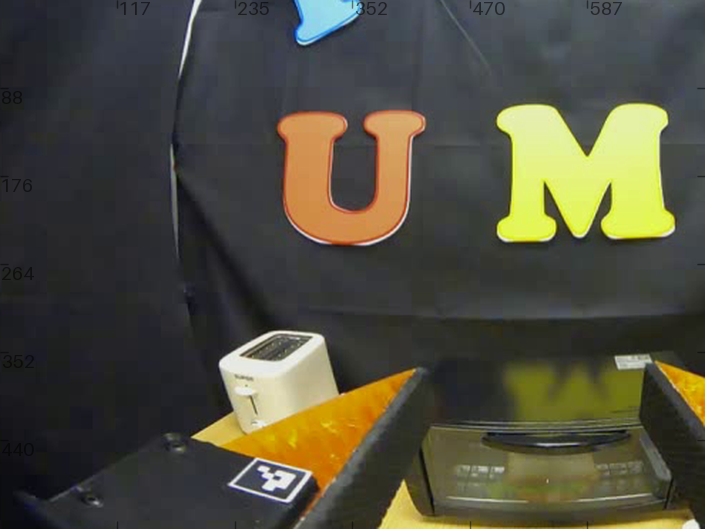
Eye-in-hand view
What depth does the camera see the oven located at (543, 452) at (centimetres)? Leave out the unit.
36.0

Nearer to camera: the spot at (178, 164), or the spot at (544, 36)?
spot at (544, 36)

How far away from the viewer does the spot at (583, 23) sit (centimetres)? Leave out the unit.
68.4

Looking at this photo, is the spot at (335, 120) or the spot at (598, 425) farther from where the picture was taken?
spot at (335, 120)

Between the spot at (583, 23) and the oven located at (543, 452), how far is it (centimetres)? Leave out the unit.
85.0

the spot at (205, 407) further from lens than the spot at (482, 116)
Yes.

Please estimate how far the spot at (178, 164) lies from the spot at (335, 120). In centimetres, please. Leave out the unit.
39.4

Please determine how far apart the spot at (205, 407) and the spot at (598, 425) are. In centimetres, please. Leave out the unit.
90.3

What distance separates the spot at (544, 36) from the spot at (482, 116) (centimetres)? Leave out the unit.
22.8

